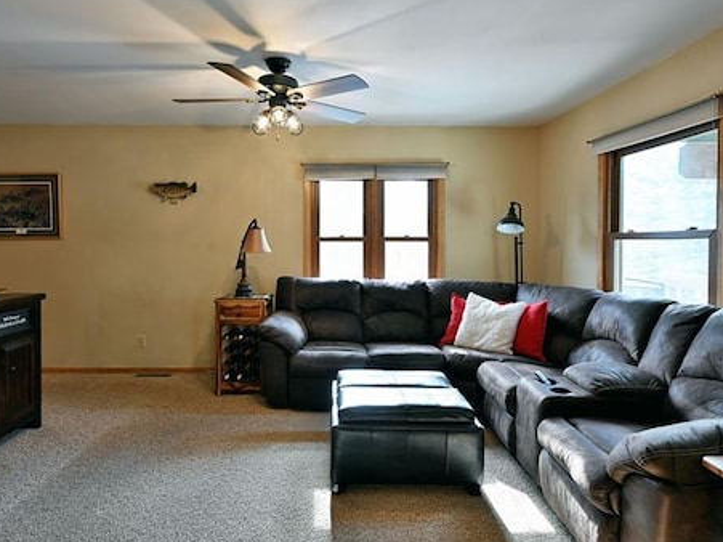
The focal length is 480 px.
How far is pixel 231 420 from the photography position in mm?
3576

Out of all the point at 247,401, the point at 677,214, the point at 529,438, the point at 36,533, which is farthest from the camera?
the point at 247,401

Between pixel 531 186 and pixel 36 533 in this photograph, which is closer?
pixel 36 533

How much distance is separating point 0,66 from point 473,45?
3.07 meters

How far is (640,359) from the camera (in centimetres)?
279

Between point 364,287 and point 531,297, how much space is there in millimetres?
1459

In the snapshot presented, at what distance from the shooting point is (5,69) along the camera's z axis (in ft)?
10.1

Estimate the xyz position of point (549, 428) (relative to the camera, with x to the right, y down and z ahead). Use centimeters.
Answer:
(89, 75, 239)

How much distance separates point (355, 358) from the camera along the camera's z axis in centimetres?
381

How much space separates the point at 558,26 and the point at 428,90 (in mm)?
1230

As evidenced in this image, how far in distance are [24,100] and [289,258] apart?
2.65m

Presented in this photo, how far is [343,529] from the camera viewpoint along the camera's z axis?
7.41ft

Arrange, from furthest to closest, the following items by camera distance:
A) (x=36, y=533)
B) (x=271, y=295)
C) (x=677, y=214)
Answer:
(x=271, y=295)
(x=677, y=214)
(x=36, y=533)

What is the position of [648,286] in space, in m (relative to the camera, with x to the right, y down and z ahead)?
(2.03, 0.10, 3.54)

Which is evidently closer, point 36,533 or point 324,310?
point 36,533

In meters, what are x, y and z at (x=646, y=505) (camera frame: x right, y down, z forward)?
(0.95, 0.79, 1.71)

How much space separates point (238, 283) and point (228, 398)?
124 centimetres

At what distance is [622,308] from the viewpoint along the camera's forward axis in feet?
10.2

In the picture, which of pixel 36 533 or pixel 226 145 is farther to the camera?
pixel 226 145

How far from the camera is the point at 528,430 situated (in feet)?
8.78

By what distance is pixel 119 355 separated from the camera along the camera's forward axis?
15.7ft

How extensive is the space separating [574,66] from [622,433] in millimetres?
2325

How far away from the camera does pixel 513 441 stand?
2.96m
